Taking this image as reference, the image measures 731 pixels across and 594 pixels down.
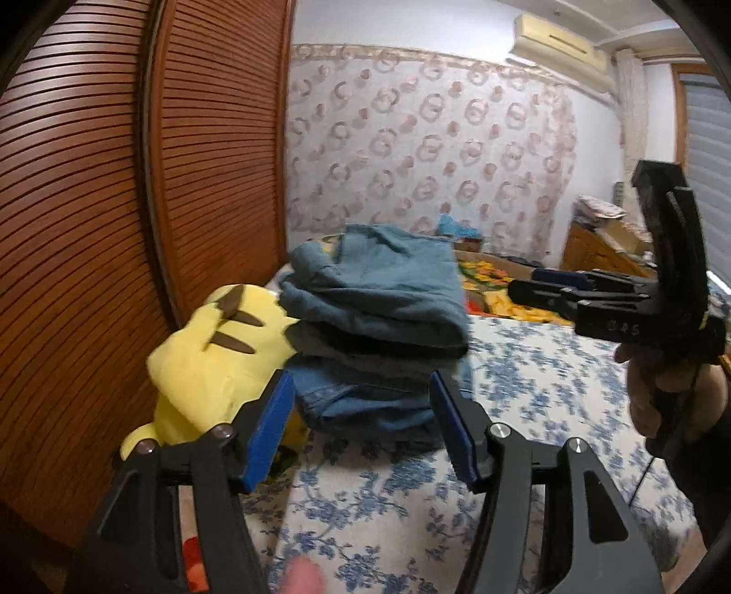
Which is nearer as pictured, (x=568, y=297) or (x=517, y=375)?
(x=568, y=297)

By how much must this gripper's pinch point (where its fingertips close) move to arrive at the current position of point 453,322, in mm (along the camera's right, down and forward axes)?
(63, -21, 57)

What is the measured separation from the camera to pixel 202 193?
23.90 inches

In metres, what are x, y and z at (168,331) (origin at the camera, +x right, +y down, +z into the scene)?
(-0.497, 0.071, 0.590)

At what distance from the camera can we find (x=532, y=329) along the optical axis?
41.7 cm

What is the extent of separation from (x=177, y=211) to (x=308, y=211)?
1.628m

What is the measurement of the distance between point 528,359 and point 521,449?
0.353m

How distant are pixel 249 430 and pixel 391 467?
197 mm

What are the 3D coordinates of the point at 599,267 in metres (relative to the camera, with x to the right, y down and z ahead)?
(1.649, -0.247, 1.433)

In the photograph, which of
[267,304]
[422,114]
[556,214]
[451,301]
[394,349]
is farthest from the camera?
[556,214]

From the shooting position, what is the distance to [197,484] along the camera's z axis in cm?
5.0

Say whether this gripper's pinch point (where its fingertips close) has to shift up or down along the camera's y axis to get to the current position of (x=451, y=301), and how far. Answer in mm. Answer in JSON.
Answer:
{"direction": "up", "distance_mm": 36}

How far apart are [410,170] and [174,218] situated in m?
1.691

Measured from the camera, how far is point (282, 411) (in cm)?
9.9

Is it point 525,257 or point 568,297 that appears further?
point 525,257

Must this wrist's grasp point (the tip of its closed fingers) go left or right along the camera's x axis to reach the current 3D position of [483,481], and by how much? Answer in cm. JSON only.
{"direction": "right", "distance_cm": 3.3}

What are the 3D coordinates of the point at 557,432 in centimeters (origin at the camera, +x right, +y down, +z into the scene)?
(22.9, 15.2, 24.7)

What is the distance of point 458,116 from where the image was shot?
156.6cm

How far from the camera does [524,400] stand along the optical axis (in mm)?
292

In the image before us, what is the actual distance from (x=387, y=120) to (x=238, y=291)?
1.737 metres

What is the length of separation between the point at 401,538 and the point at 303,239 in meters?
2.218

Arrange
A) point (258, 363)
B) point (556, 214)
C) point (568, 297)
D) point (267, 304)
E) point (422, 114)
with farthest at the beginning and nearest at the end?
point (556, 214), point (422, 114), point (267, 304), point (258, 363), point (568, 297)

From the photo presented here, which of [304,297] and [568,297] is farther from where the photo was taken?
[304,297]

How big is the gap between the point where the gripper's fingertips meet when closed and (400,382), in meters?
0.098

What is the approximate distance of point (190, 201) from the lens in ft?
1.854

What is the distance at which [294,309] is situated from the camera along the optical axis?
21.1 centimetres

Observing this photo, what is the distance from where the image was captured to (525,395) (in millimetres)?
299
